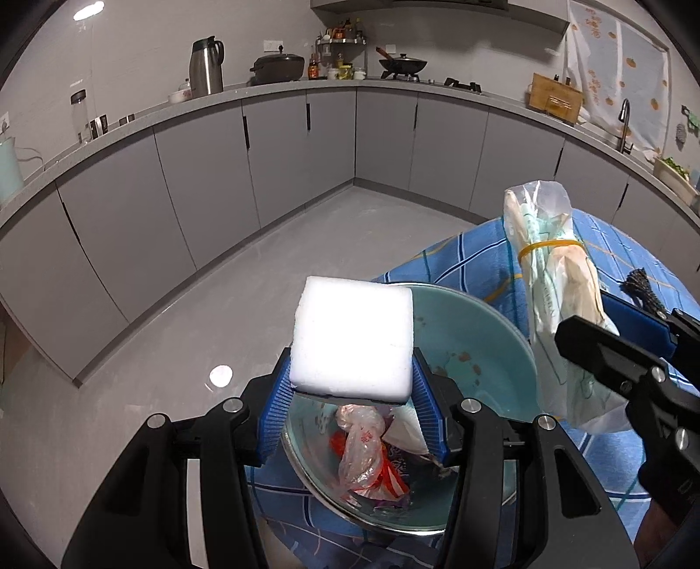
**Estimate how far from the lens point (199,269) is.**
1.08 m.

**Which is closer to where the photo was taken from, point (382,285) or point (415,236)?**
Point (382,285).

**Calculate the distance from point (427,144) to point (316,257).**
0.92 m.

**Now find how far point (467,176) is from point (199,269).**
1.48 m.

